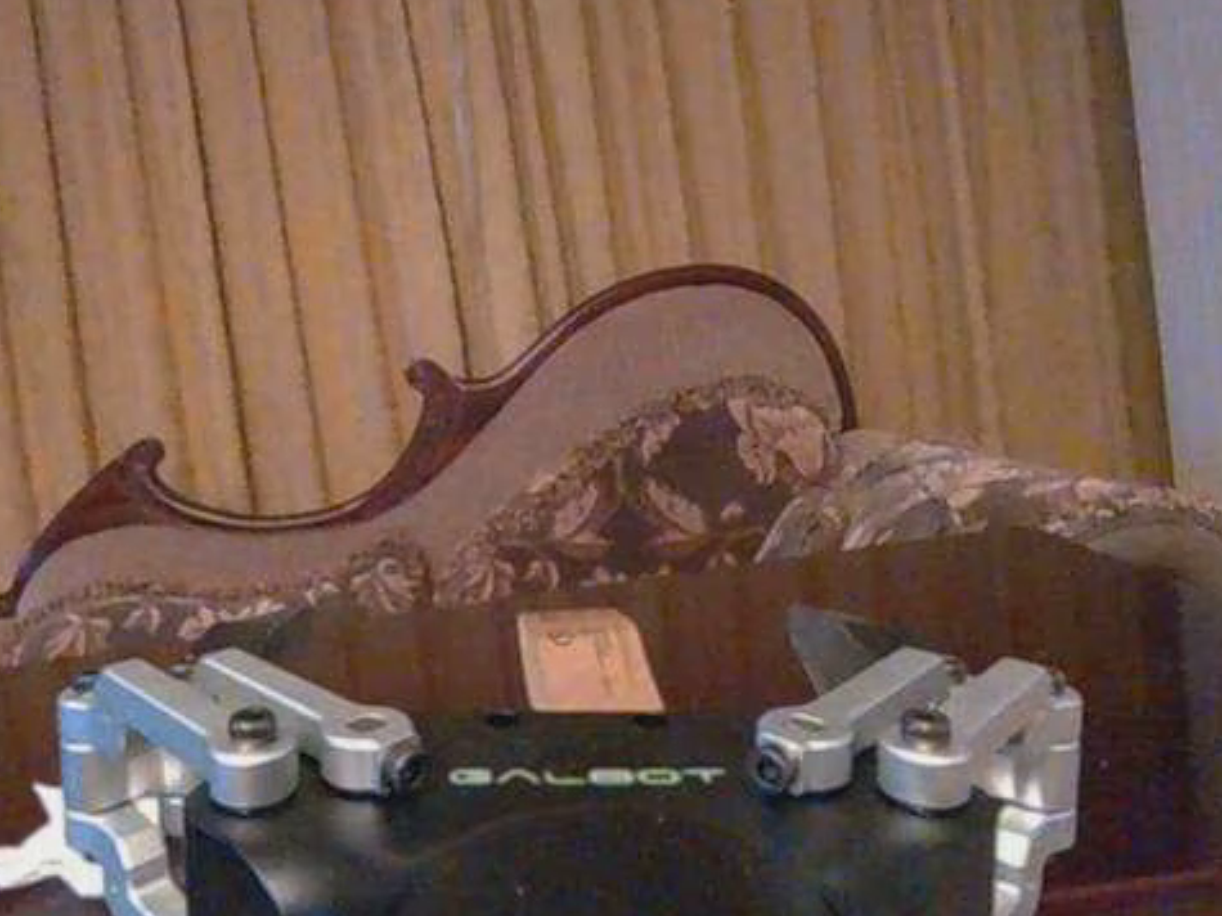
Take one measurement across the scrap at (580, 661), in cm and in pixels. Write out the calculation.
Physical span ≈ 6.6 cm
Opposite edges: (520, 661), (649, 661)
Apparent span = 649 − 520 = 129 px
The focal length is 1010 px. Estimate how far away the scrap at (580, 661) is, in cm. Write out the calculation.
Distance = focal length × physical span ÷ apparent span = 1010 × 6.6 ÷ 129 = 51.7 cm
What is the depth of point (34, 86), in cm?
239.6
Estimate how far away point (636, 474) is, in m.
1.673
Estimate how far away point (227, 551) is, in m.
1.897
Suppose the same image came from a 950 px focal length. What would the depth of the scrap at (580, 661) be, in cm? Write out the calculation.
Distance = focal length × physical span ÷ apparent span = 950 × 6.6 ÷ 129 = 48.6 cm
